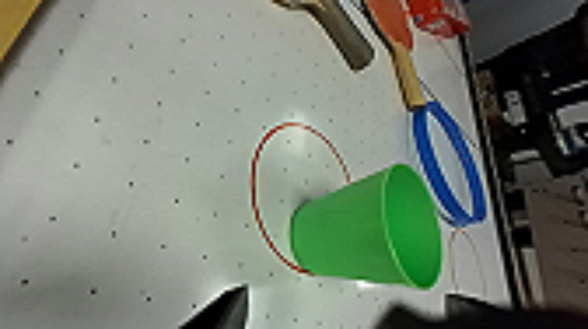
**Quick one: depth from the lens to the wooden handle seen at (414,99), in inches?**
Roughly 17.6 in

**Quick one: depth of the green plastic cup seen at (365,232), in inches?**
Roughly 7.1 in

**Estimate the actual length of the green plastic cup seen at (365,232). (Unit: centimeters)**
Roughly 10.2 cm

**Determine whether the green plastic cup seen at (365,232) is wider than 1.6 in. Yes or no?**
Yes

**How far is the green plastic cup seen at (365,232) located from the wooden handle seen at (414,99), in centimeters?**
Roughly 32.4 cm

